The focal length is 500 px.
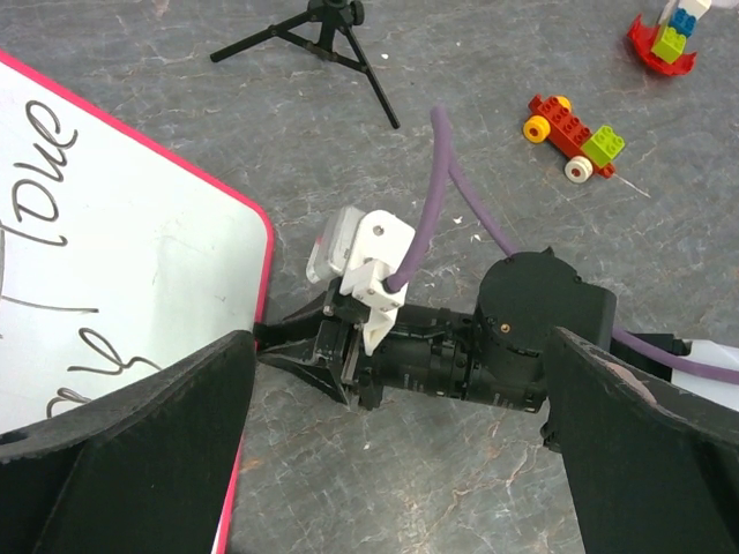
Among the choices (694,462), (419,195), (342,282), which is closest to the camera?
(694,462)

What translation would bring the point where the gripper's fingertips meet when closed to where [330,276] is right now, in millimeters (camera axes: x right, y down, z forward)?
(-27, -19, 102)

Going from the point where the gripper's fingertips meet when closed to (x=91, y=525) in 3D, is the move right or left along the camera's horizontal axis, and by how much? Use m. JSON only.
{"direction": "left", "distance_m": 0.048}

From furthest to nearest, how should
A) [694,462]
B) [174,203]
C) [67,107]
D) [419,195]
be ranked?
[419,195] → [174,203] → [67,107] → [694,462]

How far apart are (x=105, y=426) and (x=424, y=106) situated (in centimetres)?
49.8

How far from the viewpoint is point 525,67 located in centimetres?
58.5

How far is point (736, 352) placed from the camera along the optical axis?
0.254 meters

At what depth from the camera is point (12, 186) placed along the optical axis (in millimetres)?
260

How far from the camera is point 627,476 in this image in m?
0.091

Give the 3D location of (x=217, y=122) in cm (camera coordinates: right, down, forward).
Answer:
(-13.6, -13.9, 46.0)

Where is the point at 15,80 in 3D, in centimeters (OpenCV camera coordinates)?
(-18.3, -10.2, 27.0)

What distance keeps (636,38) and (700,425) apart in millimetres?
709

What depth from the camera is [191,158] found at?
44.1cm

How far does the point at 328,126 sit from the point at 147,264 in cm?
24.2

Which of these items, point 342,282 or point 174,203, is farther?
point 174,203

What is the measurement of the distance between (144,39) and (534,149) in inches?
15.84

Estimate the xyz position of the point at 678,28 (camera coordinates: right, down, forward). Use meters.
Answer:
(0.394, -0.318, 0.606)

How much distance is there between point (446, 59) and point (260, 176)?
26.3 centimetres

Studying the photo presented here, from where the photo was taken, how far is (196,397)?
0.357ft

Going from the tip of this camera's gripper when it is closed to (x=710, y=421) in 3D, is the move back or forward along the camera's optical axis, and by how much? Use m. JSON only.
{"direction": "back", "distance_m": 0.073}

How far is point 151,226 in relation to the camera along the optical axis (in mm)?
321

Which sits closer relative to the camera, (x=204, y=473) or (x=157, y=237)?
(x=204, y=473)

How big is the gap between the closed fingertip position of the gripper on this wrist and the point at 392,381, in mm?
174

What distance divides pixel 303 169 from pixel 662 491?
0.422 meters

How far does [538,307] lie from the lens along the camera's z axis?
0.242 m

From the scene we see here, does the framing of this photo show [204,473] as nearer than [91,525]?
No

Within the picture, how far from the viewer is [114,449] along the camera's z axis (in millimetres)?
80
